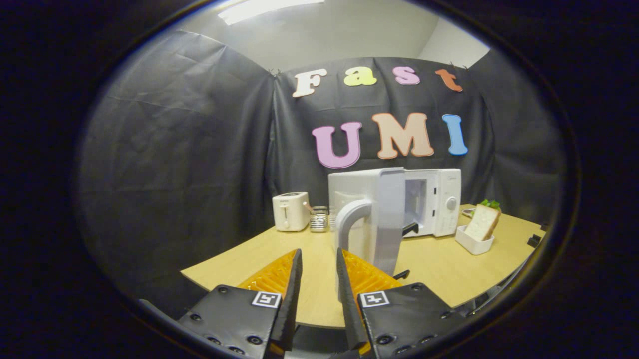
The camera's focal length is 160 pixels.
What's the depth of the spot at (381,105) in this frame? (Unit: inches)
34.2 inches

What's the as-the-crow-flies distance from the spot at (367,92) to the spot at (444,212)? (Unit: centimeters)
94.9 centimeters

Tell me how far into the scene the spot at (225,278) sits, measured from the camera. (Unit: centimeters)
29.1 centimeters

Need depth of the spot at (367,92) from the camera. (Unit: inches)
35.2 inches

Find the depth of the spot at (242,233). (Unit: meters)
0.802 meters

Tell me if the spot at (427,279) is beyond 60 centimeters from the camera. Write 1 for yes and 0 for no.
0

